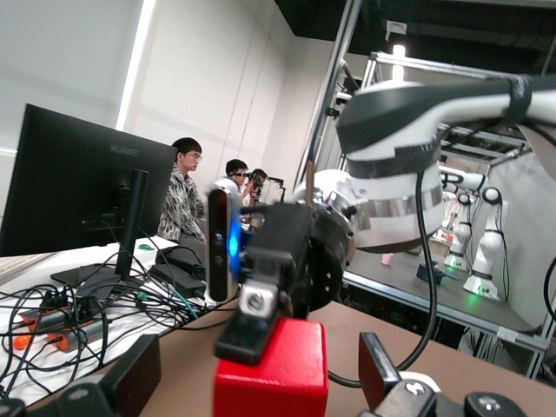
[request] Need the vertical delta between the gripper's pointing axis and the red block at (287, 384) in gripper coordinates. Give it in centimetres.
[reply] 1.8 centimeters down.
[request] Operator check: the red block at (287, 384) left or right of TCP?
[reply] Right.
